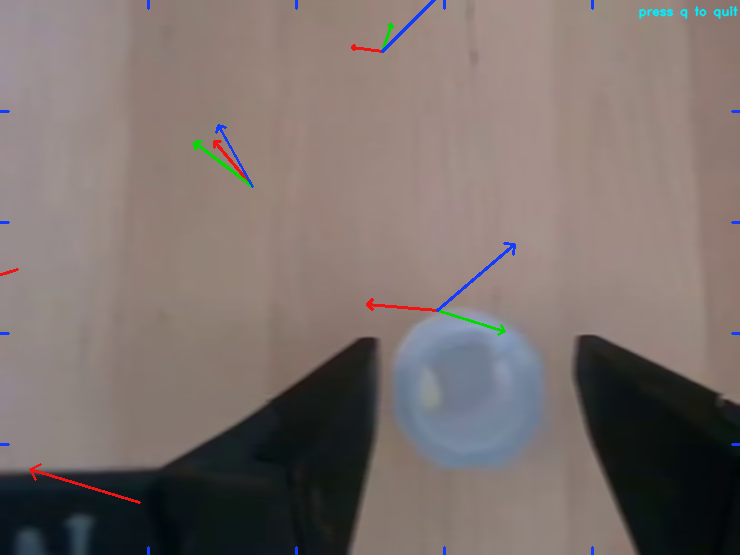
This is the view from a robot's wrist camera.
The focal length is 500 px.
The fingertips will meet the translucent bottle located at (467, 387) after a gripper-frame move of 0.00 meters left, 0.03 meters down and 0.04 meters forward.
